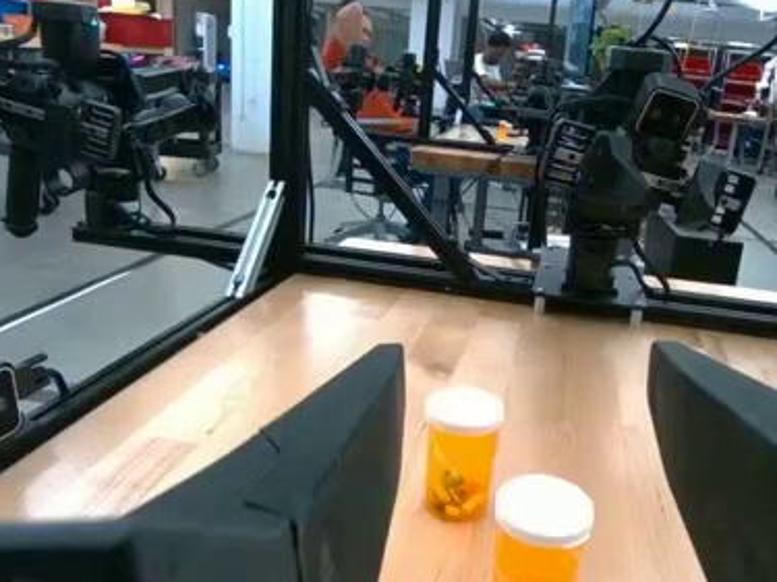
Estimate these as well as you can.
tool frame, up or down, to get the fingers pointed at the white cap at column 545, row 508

down

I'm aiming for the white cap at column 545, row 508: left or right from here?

right

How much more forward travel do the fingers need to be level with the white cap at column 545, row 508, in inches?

5.8

